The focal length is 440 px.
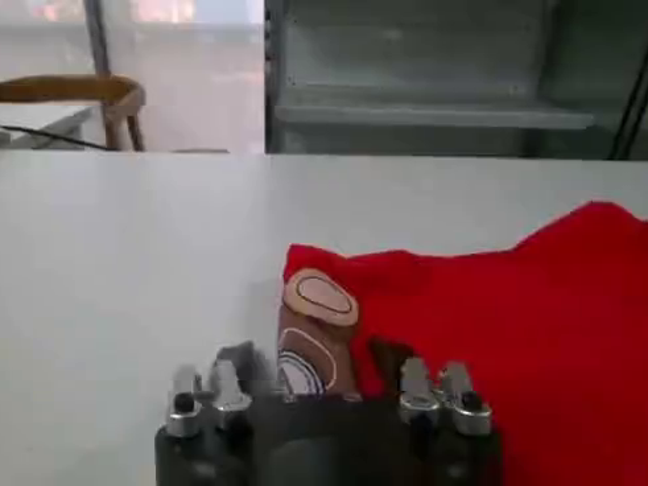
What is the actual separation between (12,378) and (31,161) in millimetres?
407

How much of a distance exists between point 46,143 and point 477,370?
2.461 ft

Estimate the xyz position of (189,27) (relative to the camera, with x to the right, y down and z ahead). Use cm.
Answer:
(-51.2, -81.8, 161.6)

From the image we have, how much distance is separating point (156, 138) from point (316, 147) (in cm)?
71.0

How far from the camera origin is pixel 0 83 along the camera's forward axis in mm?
1393

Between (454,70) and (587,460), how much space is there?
5.117 feet

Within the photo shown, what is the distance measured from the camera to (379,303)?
0.860ft

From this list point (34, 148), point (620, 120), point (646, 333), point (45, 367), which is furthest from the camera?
point (620, 120)

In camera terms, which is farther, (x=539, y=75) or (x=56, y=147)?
(x=539, y=75)

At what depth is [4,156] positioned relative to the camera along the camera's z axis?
1.724 feet

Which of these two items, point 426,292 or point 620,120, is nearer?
point 426,292

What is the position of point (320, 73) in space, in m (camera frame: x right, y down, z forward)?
(-0.017, -0.587, 1.517)

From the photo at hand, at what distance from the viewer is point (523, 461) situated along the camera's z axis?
0.578 ft

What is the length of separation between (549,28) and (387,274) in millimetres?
1586

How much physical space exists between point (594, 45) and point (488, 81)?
314 mm

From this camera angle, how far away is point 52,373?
0.20m

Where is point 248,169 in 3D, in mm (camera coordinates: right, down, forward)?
(-88, -84, 498)

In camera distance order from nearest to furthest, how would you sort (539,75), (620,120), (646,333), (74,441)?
(74,441) < (646,333) < (620,120) < (539,75)

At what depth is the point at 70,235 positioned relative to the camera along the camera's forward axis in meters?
0.34

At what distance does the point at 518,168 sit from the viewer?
0.53 m

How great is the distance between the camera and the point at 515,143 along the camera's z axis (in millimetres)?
1644

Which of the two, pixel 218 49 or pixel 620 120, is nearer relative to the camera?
pixel 620 120

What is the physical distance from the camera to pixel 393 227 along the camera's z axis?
1.222 ft
